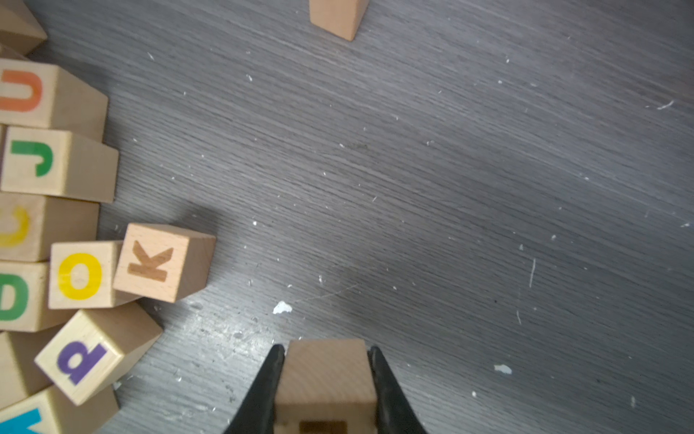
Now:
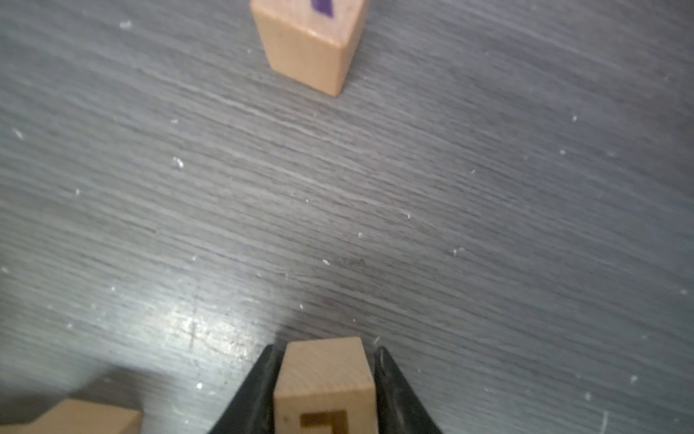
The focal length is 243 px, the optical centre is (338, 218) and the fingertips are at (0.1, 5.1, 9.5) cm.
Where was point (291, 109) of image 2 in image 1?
[322, 48]
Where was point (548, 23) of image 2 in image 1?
[488, 1]
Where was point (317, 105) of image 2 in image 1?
[338, 46]
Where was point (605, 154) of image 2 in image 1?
[529, 85]
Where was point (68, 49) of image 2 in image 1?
[185, 7]
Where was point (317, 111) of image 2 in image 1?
[338, 49]
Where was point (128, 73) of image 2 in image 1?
[221, 23]
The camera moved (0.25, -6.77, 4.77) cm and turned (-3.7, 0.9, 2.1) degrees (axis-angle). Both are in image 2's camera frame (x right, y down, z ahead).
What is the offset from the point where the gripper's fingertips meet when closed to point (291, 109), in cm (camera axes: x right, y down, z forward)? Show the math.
Same point in image 1: (322, 48)
Lens distortion: small, but non-square pixels can throw off triangulation
Estimated depth ≈ 9.7 cm
Right of the camera ≈ -1.9 cm
Down from the camera ≈ -4.1 cm
Offset = (right, down, depth) - fingertips = (-1.9, -4.1, 9.7) - (0.1, 5.1, 9.5) = (-2.0, -9.2, 0.2) cm
Between the fingers? no
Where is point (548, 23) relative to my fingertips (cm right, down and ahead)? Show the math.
Same point in image 1: (488, 1)
Lens distortion: small
Corrected for the turn = (488, 1) rotated by (3.7, -0.9, -2.1) degrees = (483, -32)
Parallax in x = 483 - 548 = -65 px
Pixels from centre = 483 - 338 = 145 px
Depth = (focal length * move right - pixels from centre * move ahead) / parallax = (243 * 0.25 - 145 * 4.77) / (-65) = (60.75 - 691.65) / (-65) = -630.9 / (-65) = 9.7 cm
Right of the camera ≈ 8.4 cm
Down from the camera ≈ -7.3 cm
Offset = (right, down, depth) - fingertips = (8.4, -7.3, 9.7) - (0.1, 5.1, 9.5) = (8.3, -12.4, 0.2) cm
Between the fingers? no
